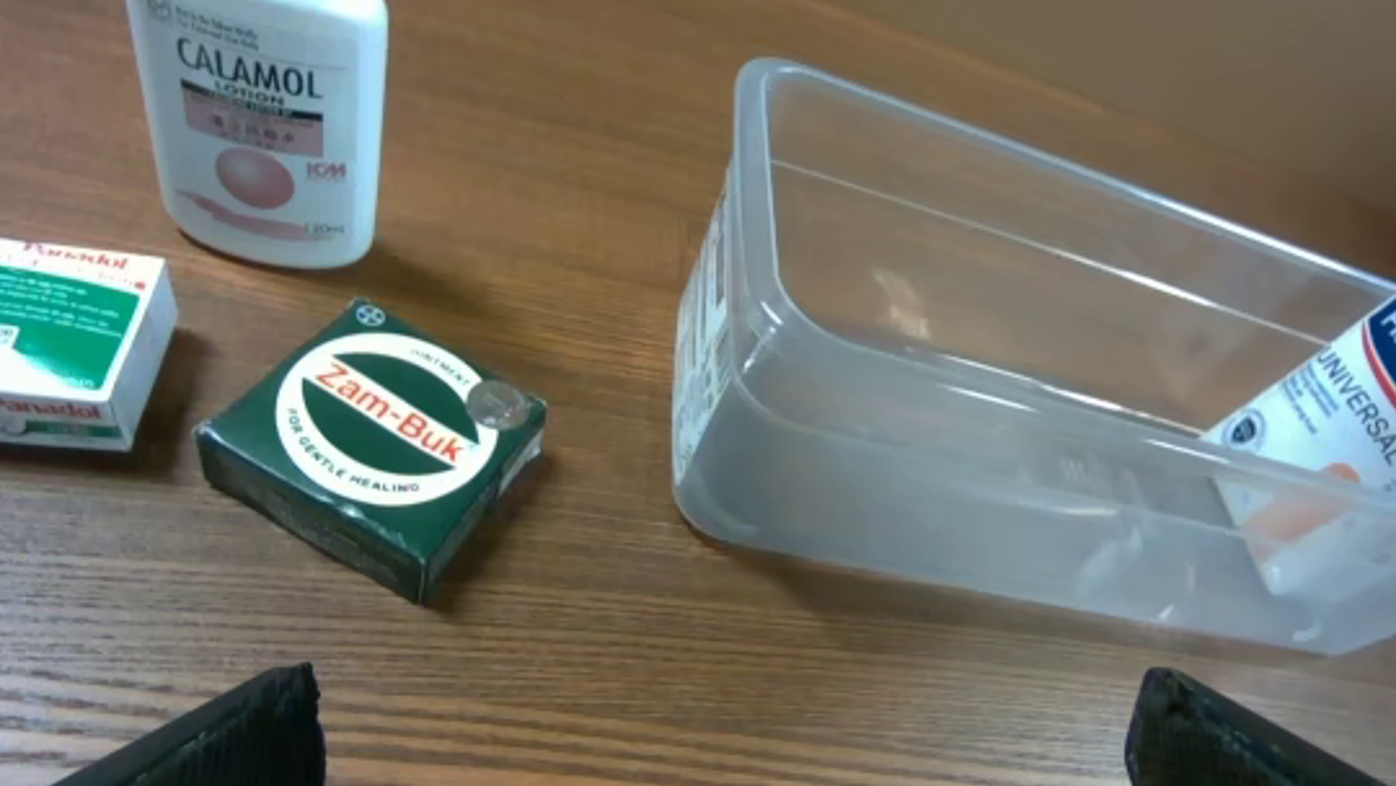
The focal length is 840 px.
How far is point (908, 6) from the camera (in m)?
0.587
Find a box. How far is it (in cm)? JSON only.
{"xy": [37, 319], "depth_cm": 20.0}
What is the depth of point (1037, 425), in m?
0.211
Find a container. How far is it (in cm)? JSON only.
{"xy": [978, 329], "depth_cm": 36.0}
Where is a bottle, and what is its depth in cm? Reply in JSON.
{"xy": [259, 21], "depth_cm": 20.8}
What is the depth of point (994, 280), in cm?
33.5
